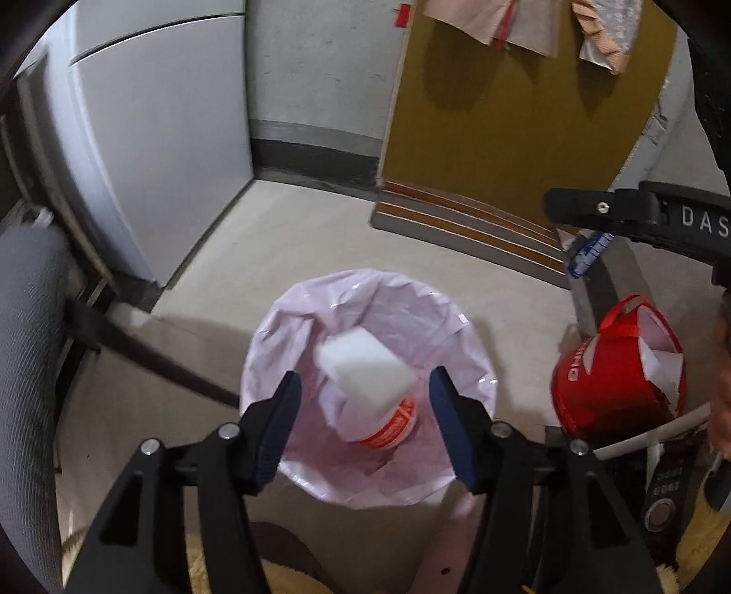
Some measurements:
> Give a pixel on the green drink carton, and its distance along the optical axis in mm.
I'd need a view that shows the green drink carton, and this one doesn't.
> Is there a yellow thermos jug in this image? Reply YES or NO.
NO
> What's the range from the camera to the grey fridge (mm)? Tell me briefly.
Somewhere near 419 mm.
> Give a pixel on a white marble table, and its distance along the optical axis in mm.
I don't see any white marble table in this image.
> Locate a pink liner with one point.
(274, 338)
> Give the pixel coordinates of the white block.
(365, 369)
